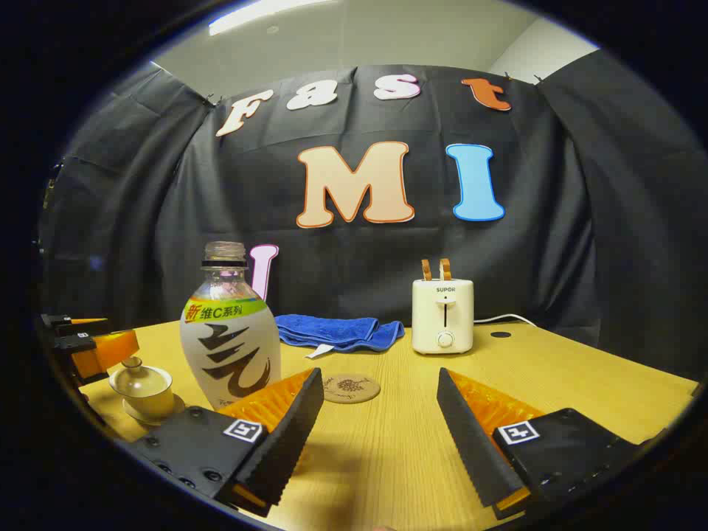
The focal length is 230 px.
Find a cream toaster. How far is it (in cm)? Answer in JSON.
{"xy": [442, 313], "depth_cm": 34.7}
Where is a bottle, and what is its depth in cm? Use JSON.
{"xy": [230, 338], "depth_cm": 9.2}
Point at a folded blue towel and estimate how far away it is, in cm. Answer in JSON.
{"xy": [337, 330], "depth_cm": 48.0}
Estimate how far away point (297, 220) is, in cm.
59.5
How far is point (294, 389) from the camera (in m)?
0.105
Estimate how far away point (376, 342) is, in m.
0.444
